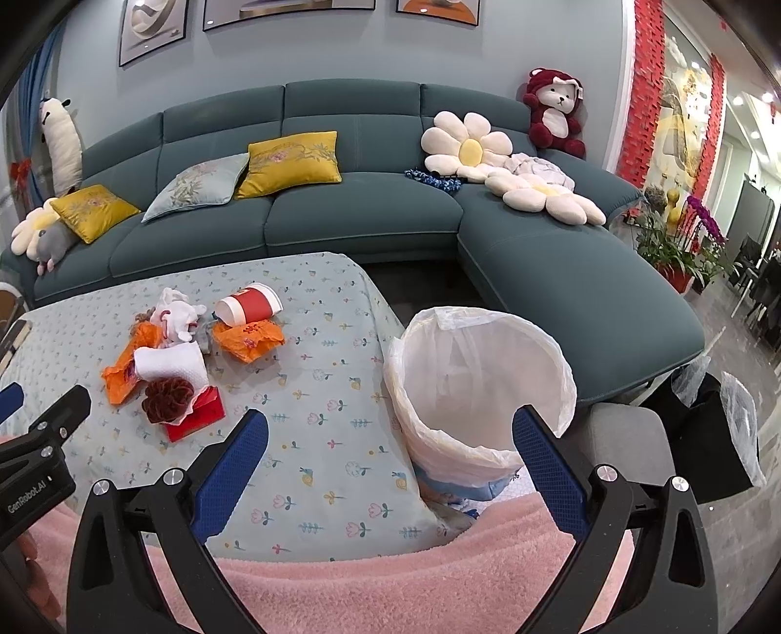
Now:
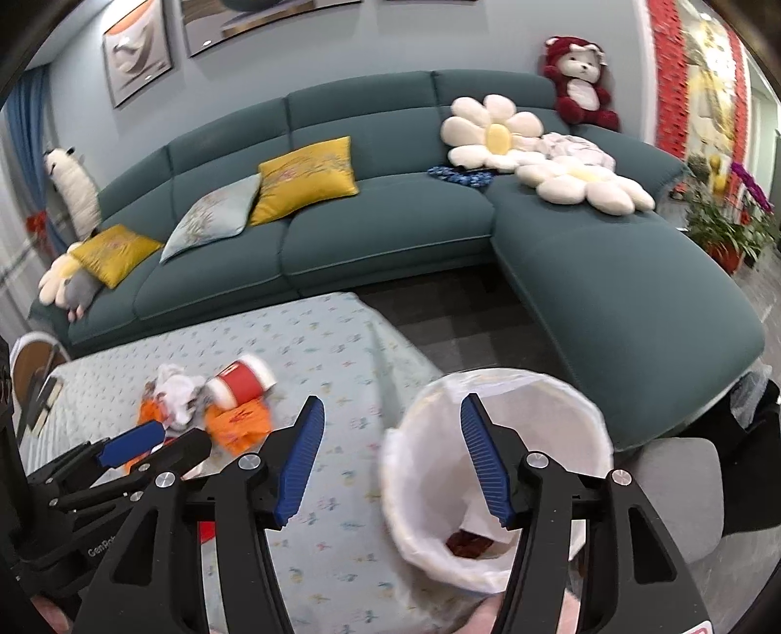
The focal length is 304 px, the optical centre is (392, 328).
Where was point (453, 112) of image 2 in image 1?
[434, 124]
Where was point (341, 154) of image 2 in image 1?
[329, 146]
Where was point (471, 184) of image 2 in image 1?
[443, 187]
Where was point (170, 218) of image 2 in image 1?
[152, 185]
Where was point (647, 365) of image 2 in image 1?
[592, 333]
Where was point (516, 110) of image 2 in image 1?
[491, 129]
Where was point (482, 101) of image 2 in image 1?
[462, 117]
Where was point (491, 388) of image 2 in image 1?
[471, 320]
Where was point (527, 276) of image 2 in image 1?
[488, 265]
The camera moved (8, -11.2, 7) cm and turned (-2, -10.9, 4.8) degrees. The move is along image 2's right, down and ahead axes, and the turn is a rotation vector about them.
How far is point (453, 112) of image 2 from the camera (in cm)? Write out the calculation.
Match in image 1: (434, 124)
Lens distortion: too large to triangulate
Depth by eye ≈ 112.9 cm
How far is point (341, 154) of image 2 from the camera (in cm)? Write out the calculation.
Match in image 1: (329, 146)
Lens distortion: too large to triangulate
Depth by eye ≈ 109.0 cm
